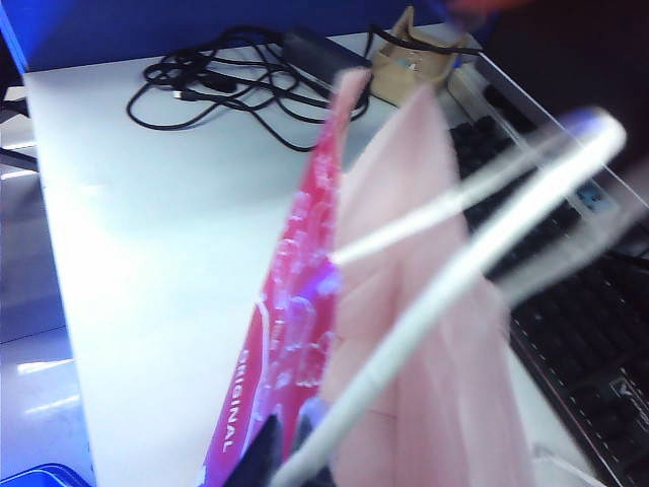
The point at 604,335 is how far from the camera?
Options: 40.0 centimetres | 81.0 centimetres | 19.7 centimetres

40.0 centimetres

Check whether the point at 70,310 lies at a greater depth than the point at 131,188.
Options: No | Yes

No

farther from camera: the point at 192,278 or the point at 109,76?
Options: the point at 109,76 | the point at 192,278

the point at 109,76

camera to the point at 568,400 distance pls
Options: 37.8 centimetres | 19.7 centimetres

37.8 centimetres

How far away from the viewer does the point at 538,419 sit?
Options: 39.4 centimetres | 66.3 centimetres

39.4 centimetres

